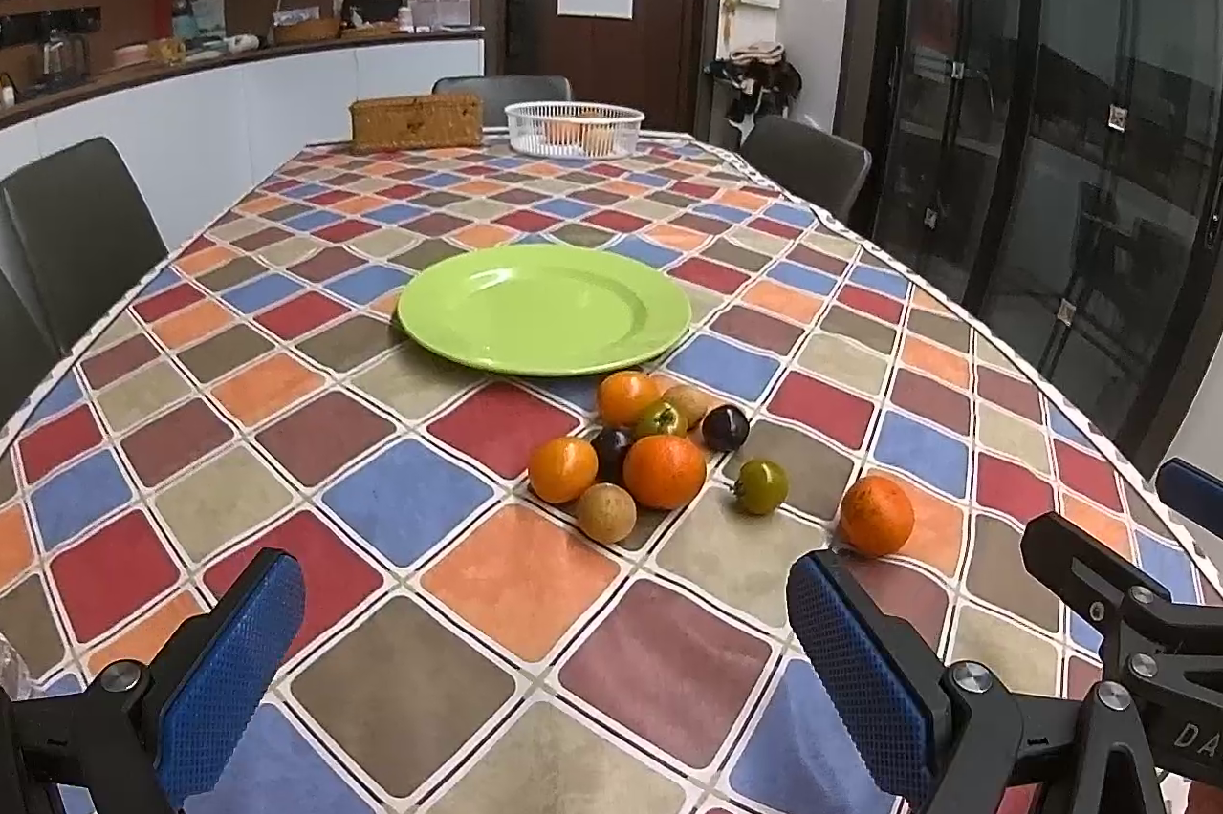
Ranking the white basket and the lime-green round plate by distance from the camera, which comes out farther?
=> The white basket
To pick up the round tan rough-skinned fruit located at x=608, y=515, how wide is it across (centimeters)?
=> Approx. 2.8cm
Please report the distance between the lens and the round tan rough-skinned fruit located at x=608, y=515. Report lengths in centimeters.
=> Approx. 25.8cm
